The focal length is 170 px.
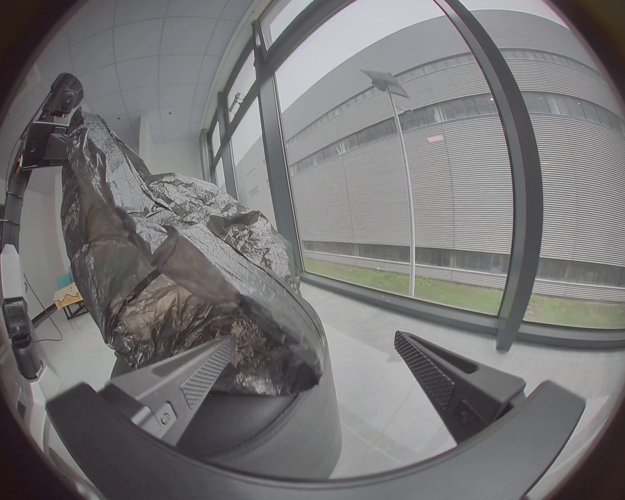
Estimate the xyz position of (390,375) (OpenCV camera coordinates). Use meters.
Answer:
(0.268, 0.423, 0.457)

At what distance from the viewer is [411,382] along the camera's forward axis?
0.404 m

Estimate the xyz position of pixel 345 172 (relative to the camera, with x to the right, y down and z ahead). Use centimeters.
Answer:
(18.7, -43.0, 87.3)

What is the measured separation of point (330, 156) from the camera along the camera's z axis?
3.020ft

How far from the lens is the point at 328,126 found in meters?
0.853

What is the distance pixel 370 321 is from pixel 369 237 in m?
0.429

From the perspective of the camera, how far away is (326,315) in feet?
2.864

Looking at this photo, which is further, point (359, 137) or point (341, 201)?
point (341, 201)

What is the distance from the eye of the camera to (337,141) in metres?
0.846

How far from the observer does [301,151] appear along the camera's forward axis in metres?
1.084

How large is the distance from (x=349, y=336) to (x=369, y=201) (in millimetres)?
655

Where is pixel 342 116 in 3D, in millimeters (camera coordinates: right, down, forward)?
(167, -732, 766)

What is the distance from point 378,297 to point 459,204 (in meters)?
0.588

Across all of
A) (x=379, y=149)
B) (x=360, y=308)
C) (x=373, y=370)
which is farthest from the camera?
(x=360, y=308)

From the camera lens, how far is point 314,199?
44.18 inches

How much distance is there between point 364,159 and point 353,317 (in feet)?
2.631

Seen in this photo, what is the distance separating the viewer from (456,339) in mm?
497

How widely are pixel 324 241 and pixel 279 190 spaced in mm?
593

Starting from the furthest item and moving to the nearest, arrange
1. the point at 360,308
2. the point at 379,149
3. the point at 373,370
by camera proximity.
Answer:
the point at 360,308 > the point at 379,149 > the point at 373,370

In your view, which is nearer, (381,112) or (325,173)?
(381,112)

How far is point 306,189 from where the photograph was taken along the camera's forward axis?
3.782ft

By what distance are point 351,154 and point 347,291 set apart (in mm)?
781
